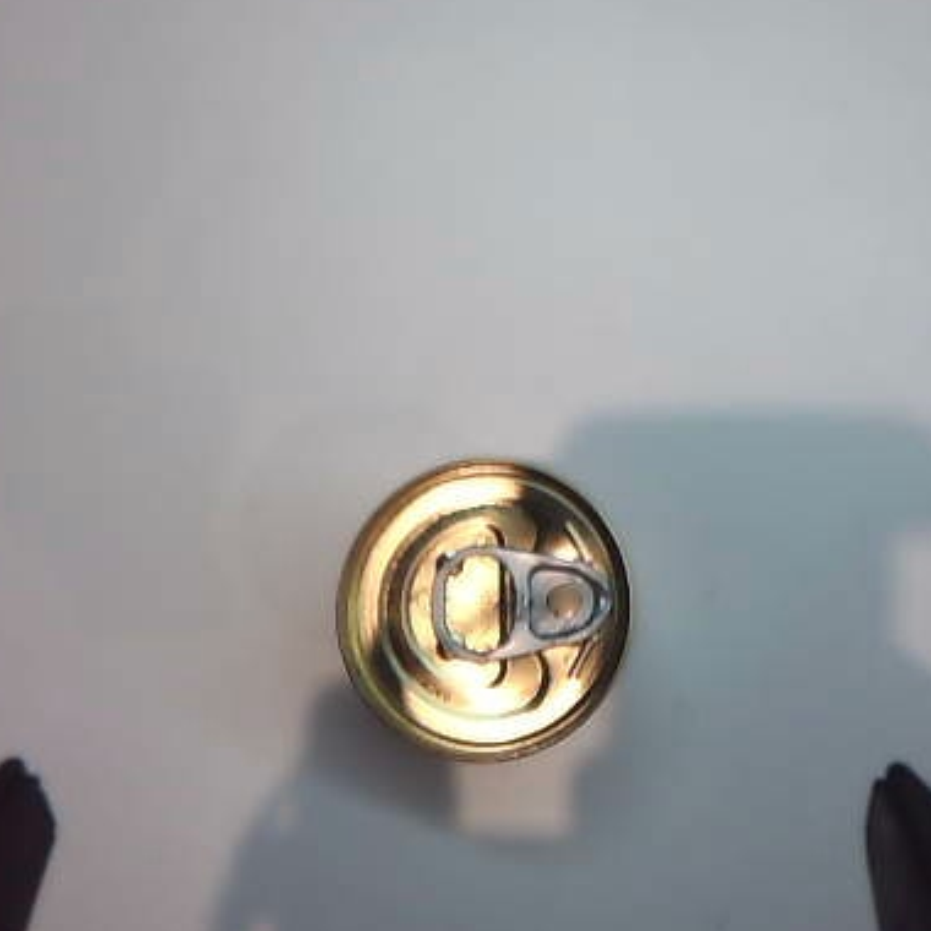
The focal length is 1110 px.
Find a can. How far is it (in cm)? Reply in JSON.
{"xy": [486, 584], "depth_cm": 20.8}
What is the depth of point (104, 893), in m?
0.23
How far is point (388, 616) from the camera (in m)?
0.21
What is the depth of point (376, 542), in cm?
21.0
